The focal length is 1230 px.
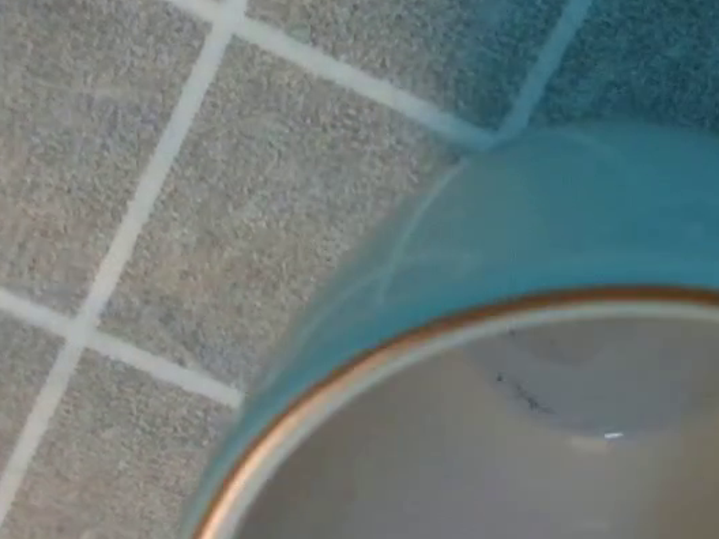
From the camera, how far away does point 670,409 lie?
15.4cm

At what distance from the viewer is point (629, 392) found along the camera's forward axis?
0.507 feet

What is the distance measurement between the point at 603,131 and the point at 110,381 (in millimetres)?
75

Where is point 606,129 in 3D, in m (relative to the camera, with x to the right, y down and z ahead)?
(0.030, -0.017, 0.148)

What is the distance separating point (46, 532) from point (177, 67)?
0.071 meters

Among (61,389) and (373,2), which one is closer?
(373,2)

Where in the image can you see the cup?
[648,238]

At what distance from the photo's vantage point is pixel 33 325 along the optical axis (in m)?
0.170

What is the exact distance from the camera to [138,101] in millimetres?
158

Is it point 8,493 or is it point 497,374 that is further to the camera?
point 8,493

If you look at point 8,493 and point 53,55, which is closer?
point 53,55

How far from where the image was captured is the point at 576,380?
6.10 inches

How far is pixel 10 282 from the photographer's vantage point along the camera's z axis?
0.168 m

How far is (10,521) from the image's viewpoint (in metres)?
0.182

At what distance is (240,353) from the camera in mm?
171

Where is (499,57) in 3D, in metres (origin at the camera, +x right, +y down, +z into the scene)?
(0.018, -0.027, 0.154)

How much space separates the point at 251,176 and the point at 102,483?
0.050 m
